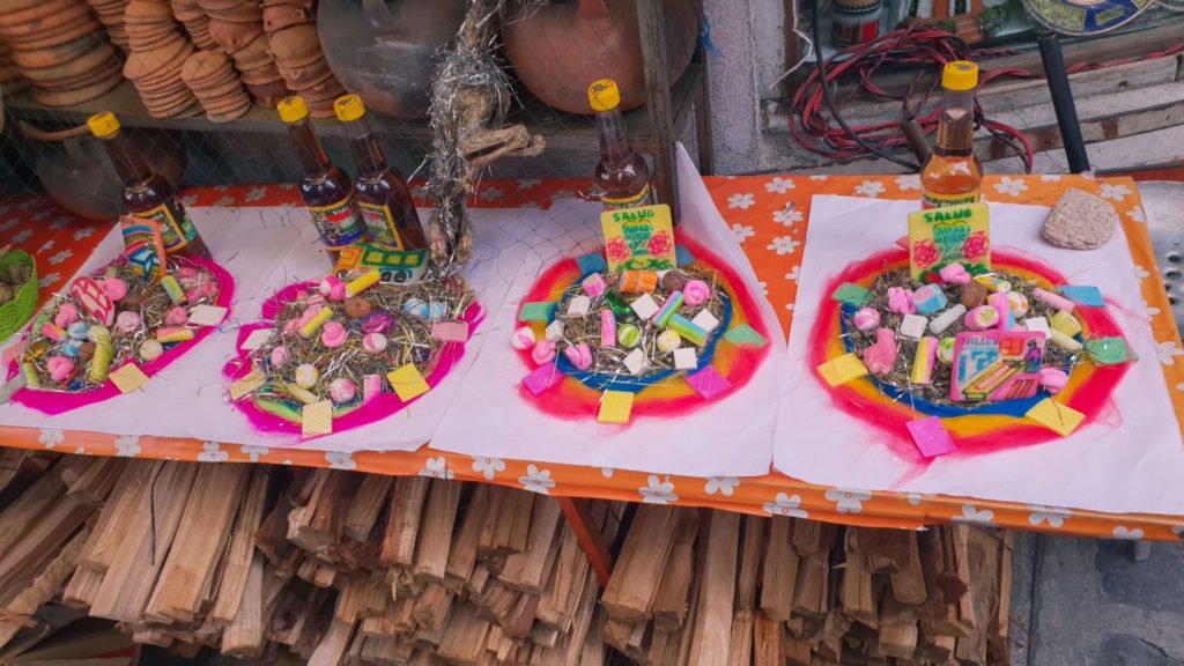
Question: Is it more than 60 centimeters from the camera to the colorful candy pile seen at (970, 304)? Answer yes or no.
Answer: yes

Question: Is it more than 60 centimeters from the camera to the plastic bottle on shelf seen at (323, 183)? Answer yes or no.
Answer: yes

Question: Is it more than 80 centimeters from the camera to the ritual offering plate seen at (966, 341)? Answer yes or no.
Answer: yes

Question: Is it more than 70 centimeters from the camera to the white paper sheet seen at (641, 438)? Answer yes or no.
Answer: yes

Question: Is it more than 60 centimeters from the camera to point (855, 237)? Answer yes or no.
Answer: yes

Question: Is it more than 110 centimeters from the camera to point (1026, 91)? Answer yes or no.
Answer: yes

